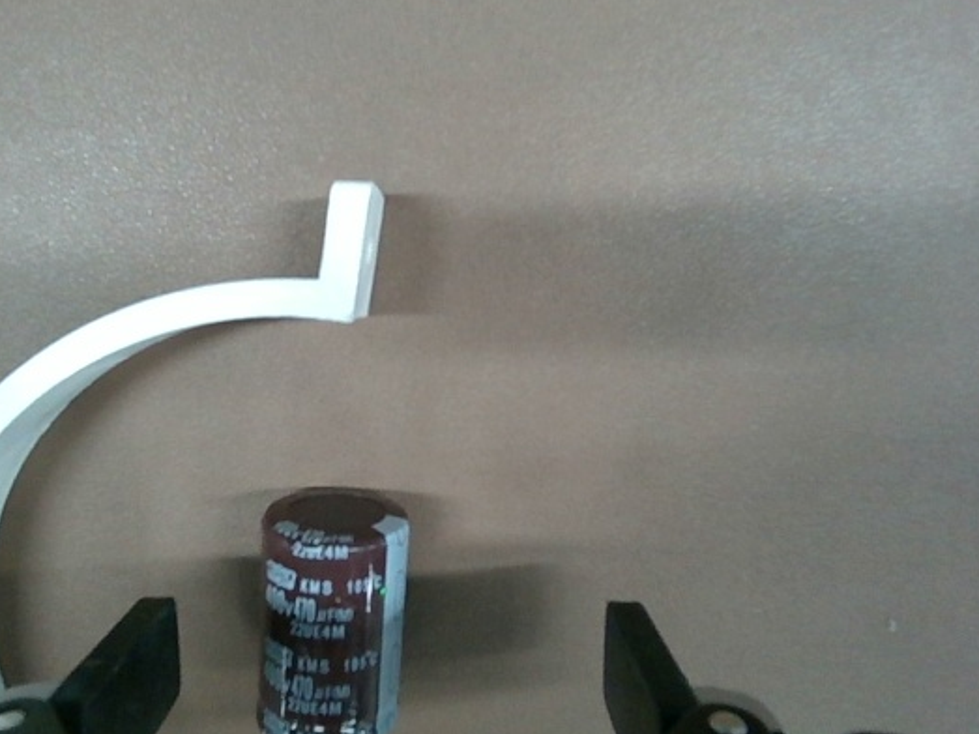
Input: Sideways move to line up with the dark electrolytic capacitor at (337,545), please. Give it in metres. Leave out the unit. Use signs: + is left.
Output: 0.008
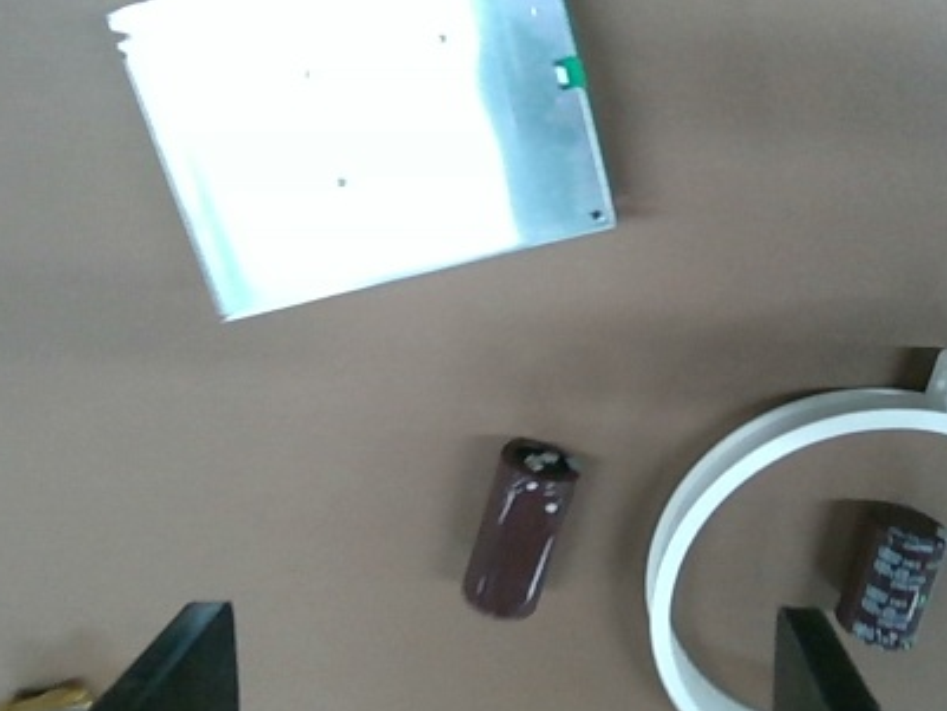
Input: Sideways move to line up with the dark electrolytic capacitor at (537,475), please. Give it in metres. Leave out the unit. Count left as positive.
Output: -0.001
